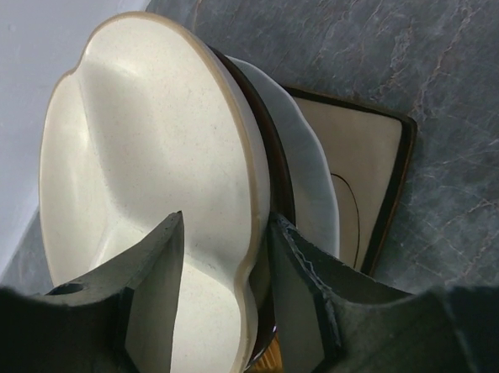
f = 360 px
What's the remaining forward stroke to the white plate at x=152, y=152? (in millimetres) 44 mm
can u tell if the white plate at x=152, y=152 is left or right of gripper Left
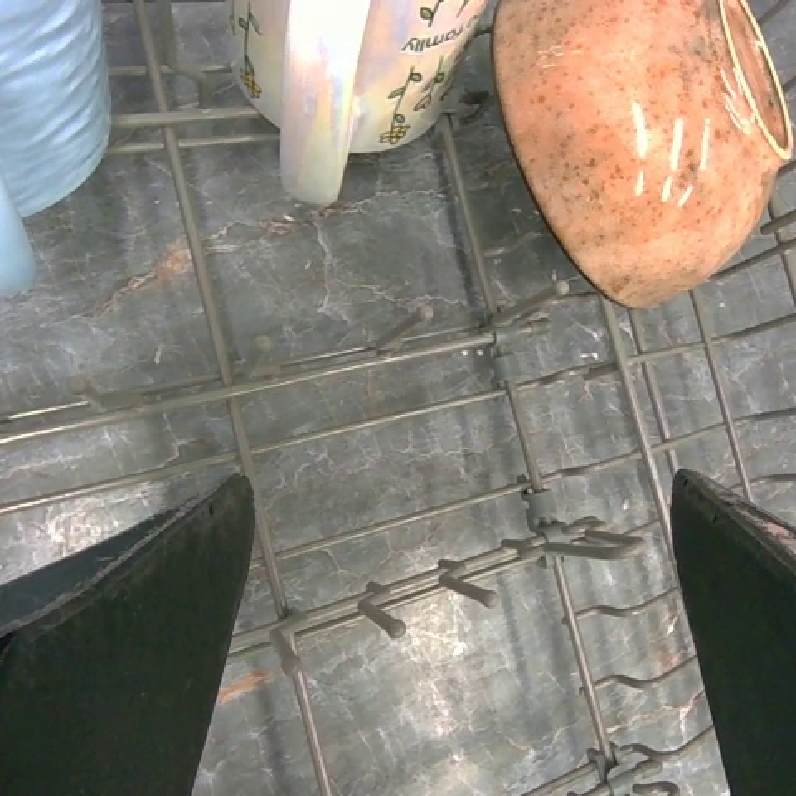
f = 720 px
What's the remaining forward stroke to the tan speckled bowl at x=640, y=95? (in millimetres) 126 mm
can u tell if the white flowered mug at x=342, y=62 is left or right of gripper Left
